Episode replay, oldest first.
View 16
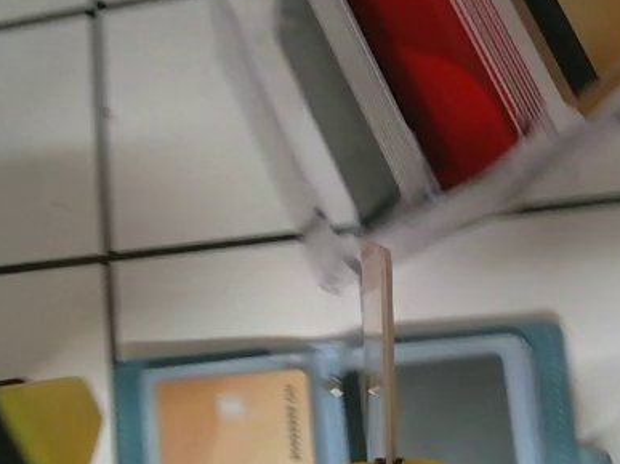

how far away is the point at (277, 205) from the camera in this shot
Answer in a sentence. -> Along the camera's viewing axis, the point at (277, 205) is 23.5 centimeters out.
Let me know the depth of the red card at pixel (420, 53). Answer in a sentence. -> The red card at pixel (420, 53) has a depth from the camera of 17.7 centimeters.
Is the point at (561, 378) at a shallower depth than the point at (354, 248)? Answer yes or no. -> yes
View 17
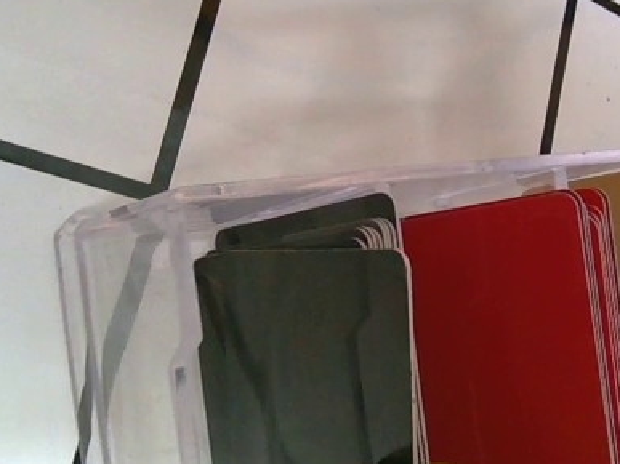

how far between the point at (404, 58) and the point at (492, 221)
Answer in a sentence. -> The point at (404, 58) and the point at (492, 221) sit about 9.3 centimeters from each other.
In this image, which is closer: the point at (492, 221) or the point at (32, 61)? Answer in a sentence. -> Of the point at (492, 221) and the point at (32, 61), the lower depth value goes to the point at (492, 221).
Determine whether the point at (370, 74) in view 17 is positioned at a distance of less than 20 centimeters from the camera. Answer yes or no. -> yes
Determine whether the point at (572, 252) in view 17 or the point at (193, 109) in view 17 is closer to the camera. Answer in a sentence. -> Of the point at (572, 252) in view 17 and the point at (193, 109) in view 17, nearest the camera position is the point at (572, 252) in view 17.
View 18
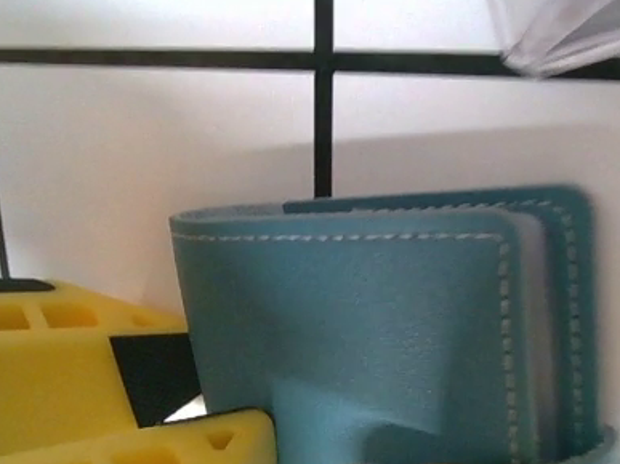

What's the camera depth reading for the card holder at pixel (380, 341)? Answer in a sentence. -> From the lens, the card holder at pixel (380, 341) is about 10.3 centimeters away.
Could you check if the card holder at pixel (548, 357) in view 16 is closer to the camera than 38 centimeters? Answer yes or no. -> yes
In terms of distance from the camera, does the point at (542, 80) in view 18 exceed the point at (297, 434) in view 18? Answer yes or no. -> no
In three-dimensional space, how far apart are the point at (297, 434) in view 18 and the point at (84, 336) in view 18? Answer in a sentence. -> A string stretched from the point at (297, 434) in view 18 to the point at (84, 336) in view 18 would measure 4.7 centimeters.
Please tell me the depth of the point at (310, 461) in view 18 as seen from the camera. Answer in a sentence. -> The distance between the camera and the point at (310, 461) in view 18 comes out to 11.7 centimeters.
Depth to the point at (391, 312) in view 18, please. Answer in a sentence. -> Seen from the camera, the point at (391, 312) in view 18 lies at a depth of 10.1 centimeters.
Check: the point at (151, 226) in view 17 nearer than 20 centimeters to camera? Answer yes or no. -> yes
